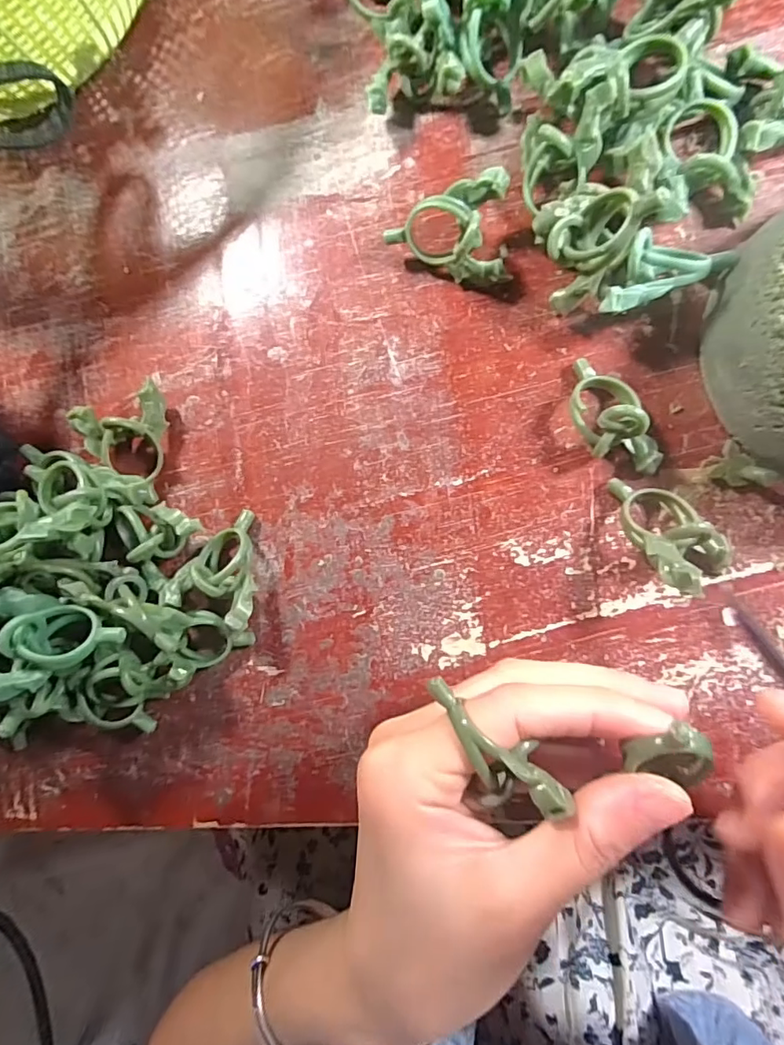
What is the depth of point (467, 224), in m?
0.186
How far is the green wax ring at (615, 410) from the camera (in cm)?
18.5
